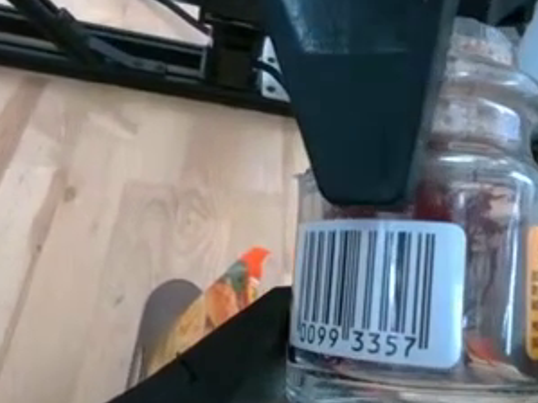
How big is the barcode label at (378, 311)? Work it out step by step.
True size: about 1.8 cm
Edge pixels: (375, 364), (385, 220)
Apparent size = sqrt((385 - 375)^2 + (364 - 220)^2) = 144 px
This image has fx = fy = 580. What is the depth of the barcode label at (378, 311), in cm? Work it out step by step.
Distance = focal length * true size / apparent size = 580 * 1.8 / 144 = 7.2 cm
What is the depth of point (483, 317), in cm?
7.4
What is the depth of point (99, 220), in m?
0.474
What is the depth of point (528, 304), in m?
0.077
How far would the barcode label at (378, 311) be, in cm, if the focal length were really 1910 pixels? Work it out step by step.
Distance = focal length * true size / apparent size = 1910 * 1.8 / 144 = 23.9 cm
